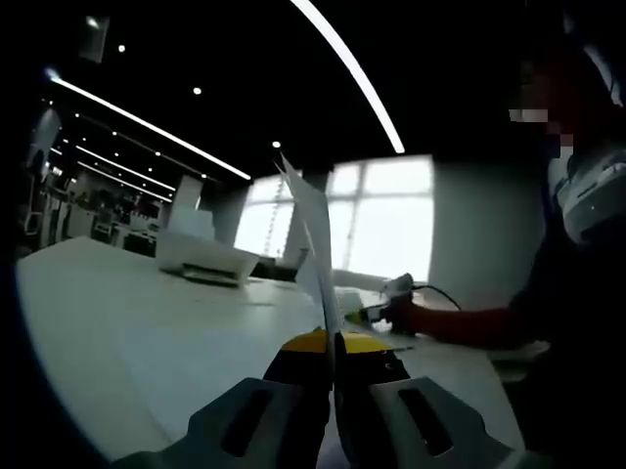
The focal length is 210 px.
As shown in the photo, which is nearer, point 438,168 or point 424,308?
point 424,308

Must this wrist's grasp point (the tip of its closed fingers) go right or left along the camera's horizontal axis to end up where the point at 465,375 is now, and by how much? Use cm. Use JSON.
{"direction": "right", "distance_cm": 20.6}

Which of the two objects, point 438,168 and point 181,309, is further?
point 438,168

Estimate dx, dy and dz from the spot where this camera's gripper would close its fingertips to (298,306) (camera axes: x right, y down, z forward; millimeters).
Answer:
(-105, 186, 530)

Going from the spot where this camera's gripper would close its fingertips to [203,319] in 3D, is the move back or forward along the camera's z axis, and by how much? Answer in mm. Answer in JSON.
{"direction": "forward", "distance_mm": 163}

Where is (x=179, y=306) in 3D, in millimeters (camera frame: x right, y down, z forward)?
(-292, 136, 300)

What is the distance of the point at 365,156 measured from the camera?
3.230m

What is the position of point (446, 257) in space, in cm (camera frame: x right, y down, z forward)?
(136.8, 26.1, 216.6)

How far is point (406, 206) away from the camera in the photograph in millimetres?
2621

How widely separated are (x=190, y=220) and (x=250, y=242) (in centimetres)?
344.4

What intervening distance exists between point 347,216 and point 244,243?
98.41 inches

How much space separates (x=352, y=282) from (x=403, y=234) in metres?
0.922

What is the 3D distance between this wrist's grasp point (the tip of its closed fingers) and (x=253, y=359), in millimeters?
170

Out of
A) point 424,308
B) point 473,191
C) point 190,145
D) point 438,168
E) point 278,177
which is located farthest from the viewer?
point 278,177

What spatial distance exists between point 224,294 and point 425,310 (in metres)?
0.560

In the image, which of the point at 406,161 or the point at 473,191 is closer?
the point at 473,191

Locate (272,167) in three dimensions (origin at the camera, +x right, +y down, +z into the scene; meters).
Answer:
(-1.370, -1.586, 4.501)

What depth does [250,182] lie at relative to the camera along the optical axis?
191.81 inches

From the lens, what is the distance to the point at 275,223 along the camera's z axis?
3.888 m

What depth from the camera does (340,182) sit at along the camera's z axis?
3334 millimetres

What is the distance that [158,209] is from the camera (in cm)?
429.2

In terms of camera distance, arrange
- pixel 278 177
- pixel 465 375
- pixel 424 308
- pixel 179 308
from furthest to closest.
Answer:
1. pixel 278 177
2. pixel 424 308
3. pixel 179 308
4. pixel 465 375

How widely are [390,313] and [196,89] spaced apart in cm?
291.6

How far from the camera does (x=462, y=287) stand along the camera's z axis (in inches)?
77.38

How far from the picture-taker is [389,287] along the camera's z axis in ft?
1.647

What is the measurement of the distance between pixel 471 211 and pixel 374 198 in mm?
1397

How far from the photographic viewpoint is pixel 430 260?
2.260 metres
